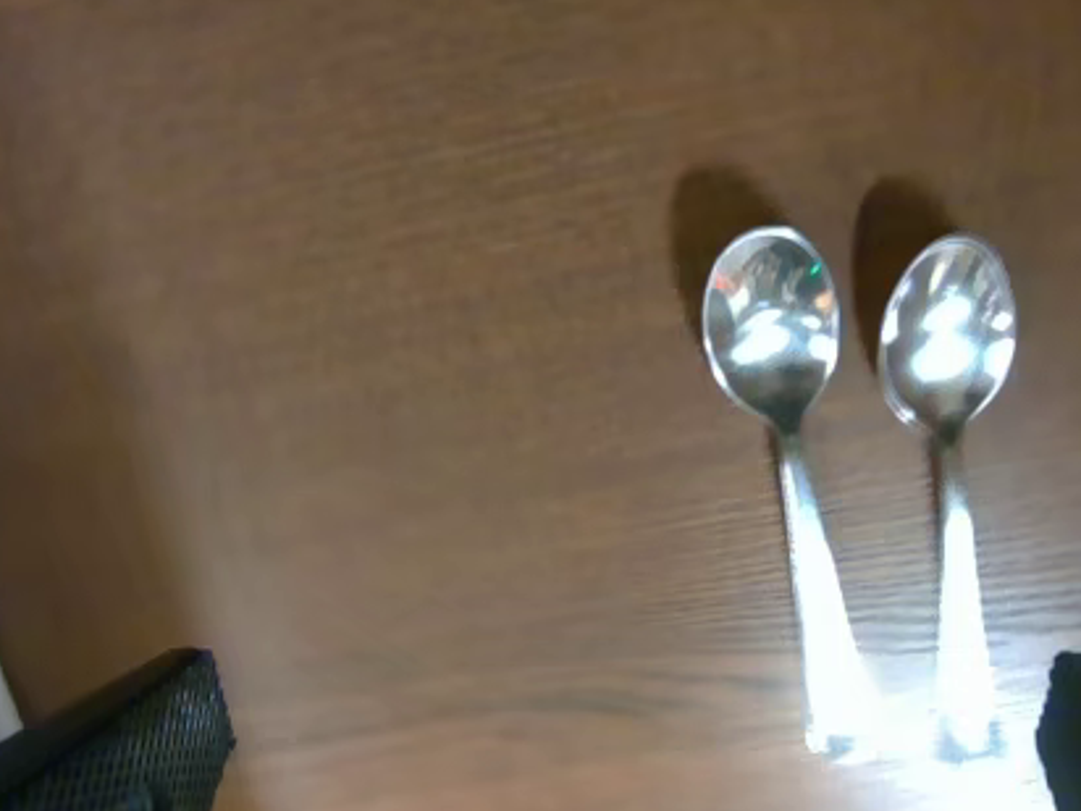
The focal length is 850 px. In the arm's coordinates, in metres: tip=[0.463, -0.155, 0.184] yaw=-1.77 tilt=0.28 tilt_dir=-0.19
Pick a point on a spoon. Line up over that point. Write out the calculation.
Spoon: pixel (951, 316)
Where the gripper would land: (628, 398)
Error right in the image ≈ 0.096 m
Error up in the image ≈ 0.031 m
Image right, in the arm's axes = (cos(yaw), sin(yaw)) = (cos(-1.77), sin(-1.77)) = (-0.198, -0.980)
Image up, in the arm's axes = (-sin(yaw), cos(yaw)) = (0.980, -0.198)
Move = error right · image right + error up · image up = 0.096 · (-0.198, -0.980) + 0.031 · (0.980, -0.198) = (0.011, -0.100) m
Goal = tip + move = (0.463, -0.155) + (0.011, -0.100) = (0.474, -0.255) m
Distance to move = √(0.011² + (-0.100)²) = 0.101 m
Already lined up (within 0.02 m)? 0.101 ≥ 0.02, so no
